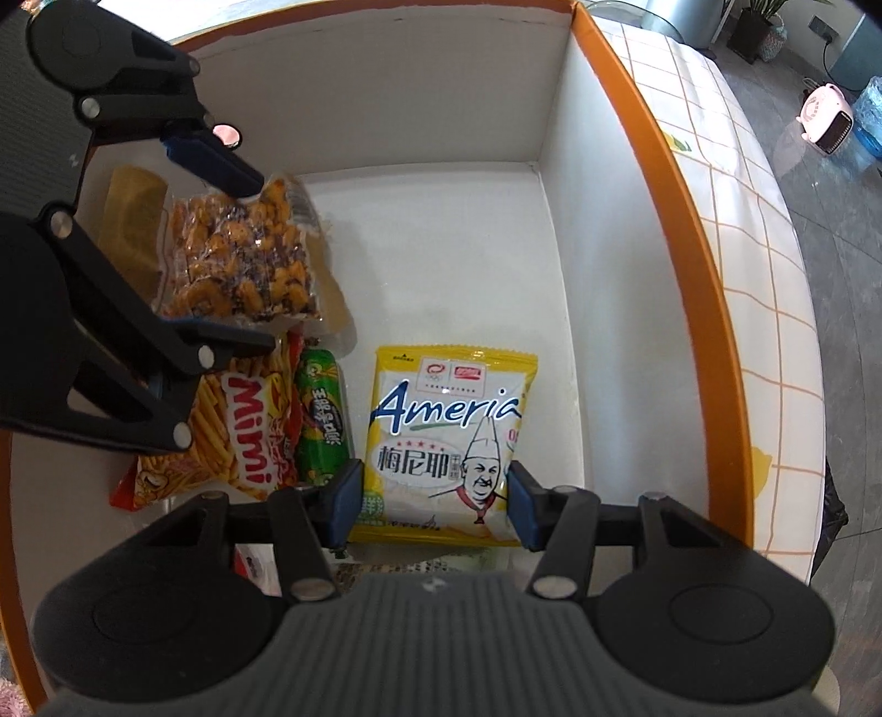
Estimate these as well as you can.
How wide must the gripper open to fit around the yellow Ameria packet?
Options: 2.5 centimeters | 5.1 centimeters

5.1 centimeters

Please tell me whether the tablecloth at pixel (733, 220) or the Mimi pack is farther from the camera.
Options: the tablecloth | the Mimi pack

the tablecloth

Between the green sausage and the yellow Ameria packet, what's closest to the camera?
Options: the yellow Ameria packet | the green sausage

the yellow Ameria packet

